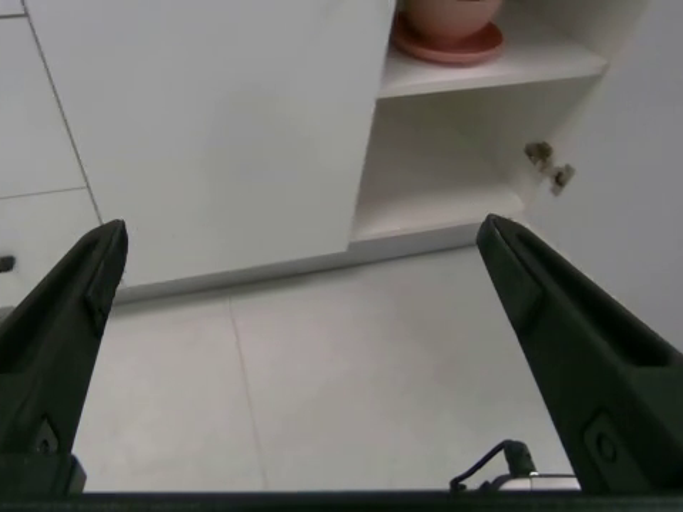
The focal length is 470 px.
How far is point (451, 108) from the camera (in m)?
1.012
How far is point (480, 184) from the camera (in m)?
0.916
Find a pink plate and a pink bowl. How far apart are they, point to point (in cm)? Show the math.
Pink plate: pixel (478, 49), depth ≈ 66.3 cm
Pink bowl: pixel (447, 23), depth ≈ 64.9 cm
Offset across the image ≈ 5.7 cm
Depth offset = 66.3 - 64.9 = 1.4 cm
Total distance = sqrt(offset across the image^2 + depth offset^2) = sqrt(5.7^2 + 1.4^2) = 5.9 cm
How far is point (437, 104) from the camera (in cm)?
107.1
